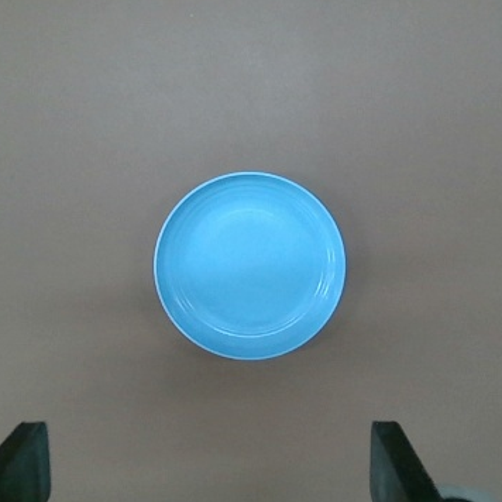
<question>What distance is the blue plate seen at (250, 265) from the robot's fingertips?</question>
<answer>420mm</answer>
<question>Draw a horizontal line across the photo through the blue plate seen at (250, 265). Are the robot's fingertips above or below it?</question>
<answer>below</answer>
